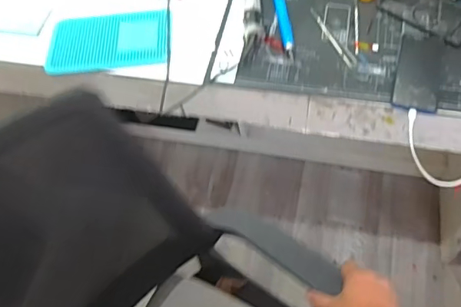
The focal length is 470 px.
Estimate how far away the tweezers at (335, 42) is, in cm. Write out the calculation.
Edges: (310, 12), (355, 65)
Actual size parallel to the image plane: about 12.9 cm
Apparent size = sqrt((355 - 310)^2 + (65 - 12)^2) = 70 px
Depth = focal length * actual size / apparent size = 470 * 12.9 / 70 = 86.6 cm
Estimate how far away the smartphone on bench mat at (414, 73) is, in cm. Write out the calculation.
Edges: (428, 36), (416, 111)
Actual size parallel to the image plane: about 13.1 cm
Apparent size = sqrt((428 - 416)^2 + (111 - 36)^2) = 76 px
Depth = focal length * actual size / apparent size = 470 * 13.1 / 76 = 81.0 cm
